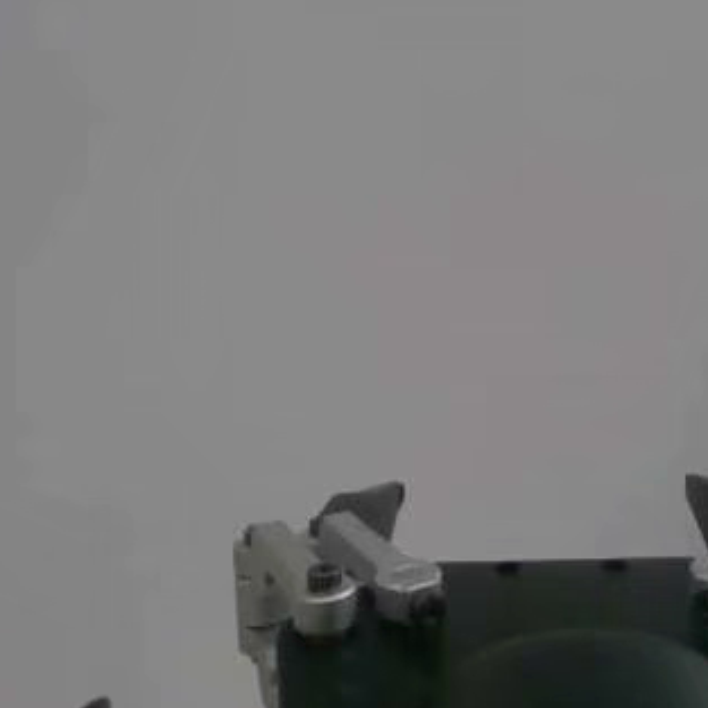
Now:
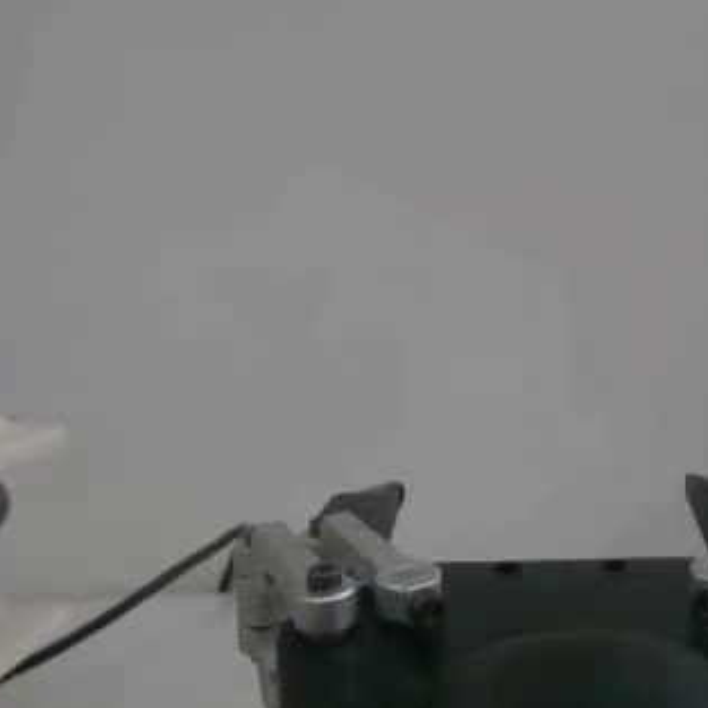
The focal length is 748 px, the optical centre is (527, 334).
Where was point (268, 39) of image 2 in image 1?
[156, 123]
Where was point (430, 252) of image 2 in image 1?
[340, 358]
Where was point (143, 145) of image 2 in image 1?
[1, 239]
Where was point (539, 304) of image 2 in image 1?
[463, 413]
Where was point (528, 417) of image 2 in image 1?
[452, 542]
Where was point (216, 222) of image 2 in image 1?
[86, 327]
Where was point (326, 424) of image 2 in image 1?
[215, 560]
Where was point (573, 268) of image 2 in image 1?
[500, 373]
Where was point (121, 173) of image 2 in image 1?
out of view
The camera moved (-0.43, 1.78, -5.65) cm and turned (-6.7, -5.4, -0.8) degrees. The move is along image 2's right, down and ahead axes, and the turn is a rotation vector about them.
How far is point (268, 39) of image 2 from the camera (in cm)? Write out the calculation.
Match in image 1: (156, 123)
Lens distortion: small
Corrected for the turn = (156, 123) rotated by (6.7, 5.4, 0.8) degrees = (231, 31)
Shift in x = 231 - 268 = -37 px
Pixels from centre = 231 - 527 = -296 px
Depth = (focal length × move right - pixels from centre × move ahead) / shift = (748 × (-0.43) - (-296) × (-5.65)) / (-37) = (-321.64 - 1672.4) / (-37) = -1994.04 / (-37) = 53.9 cm
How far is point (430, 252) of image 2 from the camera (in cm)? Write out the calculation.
Match in image 1: (340, 358)
Lens distortion: small
Corrected for the turn = (340, 358) rotated by (6.7, 5.4, 0.8) degrees = (413, 269)
Shift in x = 413 - 430 = -17 px
Pixels from centre = 413 - 527 = -114 px
Depth = (focal length × move right - pixels from centre × move ahead) / shift = (748 × (-0.43) - (-114) × (-5.65)) / (-17) = (-321.64 - 644.1) / (-17) = -965.74 / (-17) = 56.8 cm
